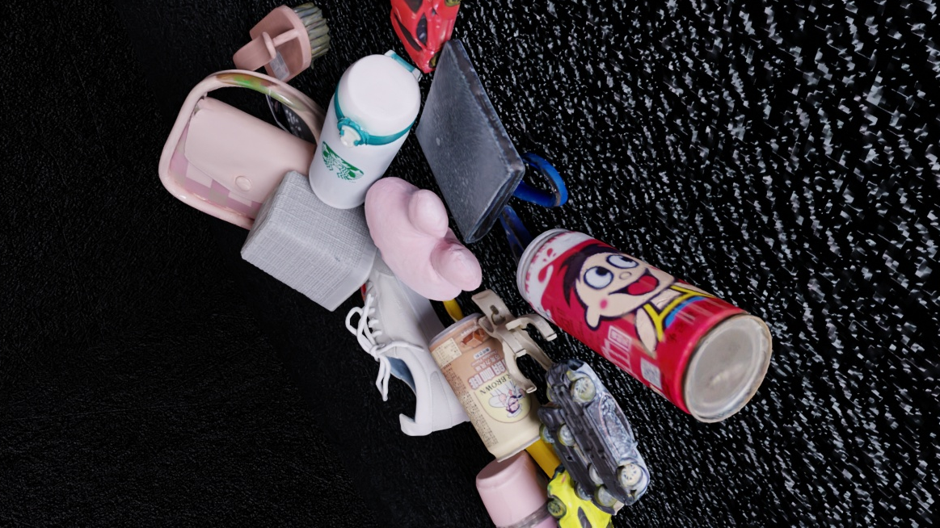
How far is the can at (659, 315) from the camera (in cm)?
38.1
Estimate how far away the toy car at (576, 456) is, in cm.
54.7
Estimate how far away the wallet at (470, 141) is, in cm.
49.0
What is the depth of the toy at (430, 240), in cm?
61.9
